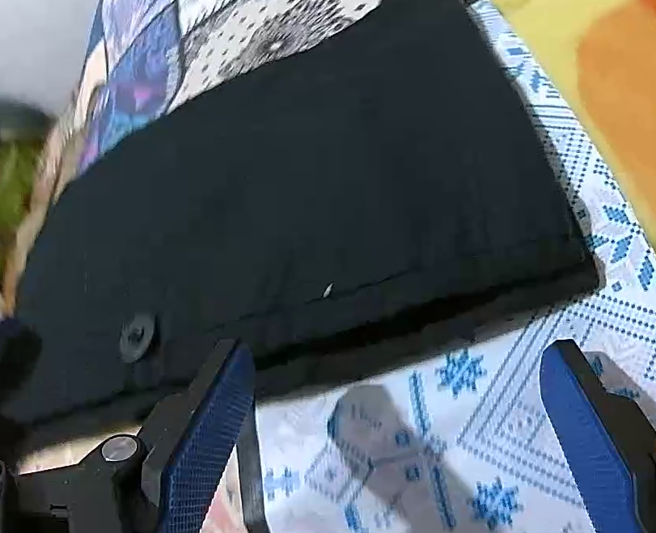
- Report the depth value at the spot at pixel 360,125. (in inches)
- ~6.8 in
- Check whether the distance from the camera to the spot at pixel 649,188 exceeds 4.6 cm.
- Yes
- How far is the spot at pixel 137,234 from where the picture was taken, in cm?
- ~21.0 cm
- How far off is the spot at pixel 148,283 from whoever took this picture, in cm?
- ~18.7 cm
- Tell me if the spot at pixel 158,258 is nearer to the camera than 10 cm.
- No
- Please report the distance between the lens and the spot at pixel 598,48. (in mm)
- ~131 mm
